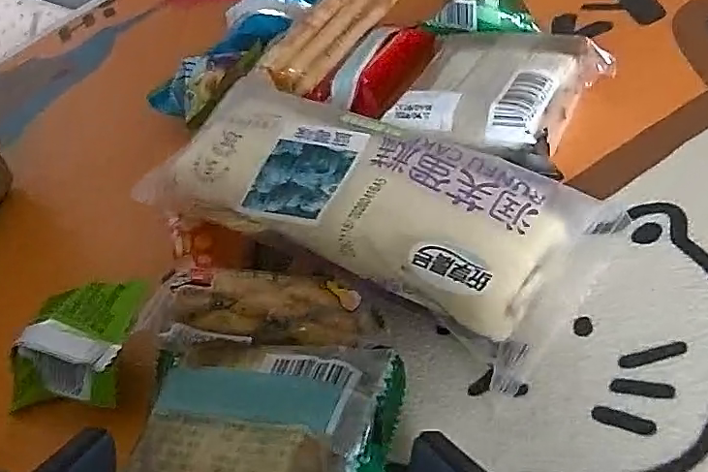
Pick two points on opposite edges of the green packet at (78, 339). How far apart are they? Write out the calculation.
True size ~ 3.6 cm
Endpoints: (76, 289), (82, 401)
Apparent size = sqrt((82 - 76)**2 + (401 - 289)**2) = 112 px
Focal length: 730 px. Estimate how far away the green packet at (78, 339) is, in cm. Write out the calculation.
Depth = focal length * true size / apparent size = 730 * 3.6 / 112 = 23.5 cm
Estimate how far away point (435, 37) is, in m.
0.281
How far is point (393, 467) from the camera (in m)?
0.173
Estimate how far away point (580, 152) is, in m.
0.222
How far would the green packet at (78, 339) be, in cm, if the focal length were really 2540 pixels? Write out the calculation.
Depth = focal length * true size / apparent size = 2540 * 3.6 / 112 = 81.6 cm
